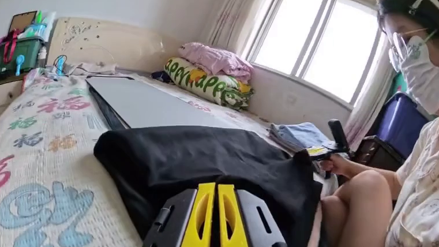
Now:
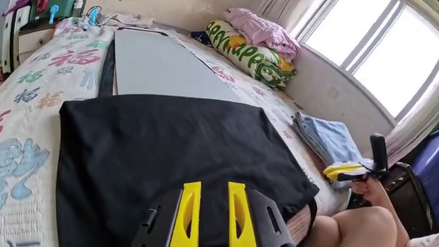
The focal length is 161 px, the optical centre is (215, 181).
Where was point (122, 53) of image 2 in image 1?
[110, 97]
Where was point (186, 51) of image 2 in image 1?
[157, 90]
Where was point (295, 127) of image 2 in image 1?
[273, 137]
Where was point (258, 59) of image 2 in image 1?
[221, 86]
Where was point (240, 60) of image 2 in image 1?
[204, 91]
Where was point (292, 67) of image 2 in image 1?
[249, 87]
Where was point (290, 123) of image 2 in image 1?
[267, 135]
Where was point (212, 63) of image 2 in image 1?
[184, 98]
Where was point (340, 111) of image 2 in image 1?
[301, 114]
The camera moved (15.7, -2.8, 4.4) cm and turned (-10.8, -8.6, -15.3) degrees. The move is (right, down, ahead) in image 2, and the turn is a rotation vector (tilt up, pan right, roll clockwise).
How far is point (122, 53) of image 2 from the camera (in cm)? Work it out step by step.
Match in image 1: (110, 97)
Lens distortion: too large to triangulate
Estimated depth: about 54.0 cm
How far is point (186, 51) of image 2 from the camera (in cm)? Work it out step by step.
Match in image 1: (157, 90)
Lens distortion: too large to triangulate
Estimated depth: about 91.0 cm
